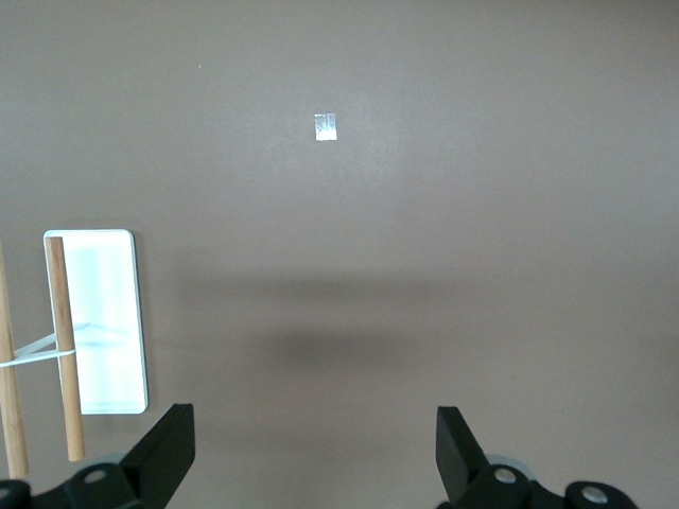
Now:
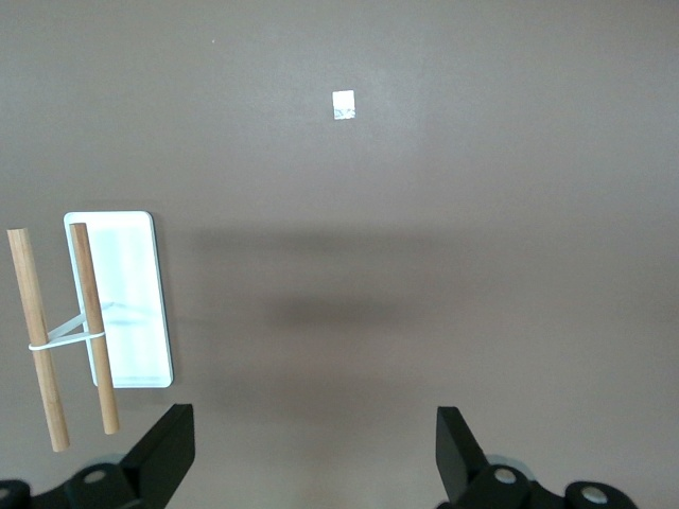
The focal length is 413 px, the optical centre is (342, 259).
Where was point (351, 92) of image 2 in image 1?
[333, 115]
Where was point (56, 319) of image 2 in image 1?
[27, 338]
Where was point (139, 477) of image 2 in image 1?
on the gripper
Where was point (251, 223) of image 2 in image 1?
[233, 242]
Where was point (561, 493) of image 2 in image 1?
on the gripper
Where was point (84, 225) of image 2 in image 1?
[60, 239]
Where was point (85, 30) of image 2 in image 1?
[75, 54]
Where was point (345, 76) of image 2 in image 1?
[327, 99]
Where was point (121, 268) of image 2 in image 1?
[99, 288]
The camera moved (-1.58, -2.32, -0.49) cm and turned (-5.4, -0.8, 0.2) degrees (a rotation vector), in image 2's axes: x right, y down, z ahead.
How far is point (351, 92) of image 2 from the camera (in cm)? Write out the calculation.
Match in image 1: (333, 115)
Lens distortion: small
With the camera's turn undone = (333, 115) rotated by (5.4, 0.8, -0.2) degrees = (338, 70)
Parallax in y = 70 - 92 = -22 px
Pixels from centre = 70 - 259 = -189 px
Depth = (focal length * move down - pixels from centre * move ahead) / parallax = (413 * (-2.32) - (-189) * (-0.49)) / (-22) = (-958.16 - 92.61) / (-22) = -1050.77 / (-22) = 47.8 cm
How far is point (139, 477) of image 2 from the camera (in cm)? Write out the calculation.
Match in image 1: it moves with the camera, so can't triangulate
Depth by eye ≈ 11.3 cm
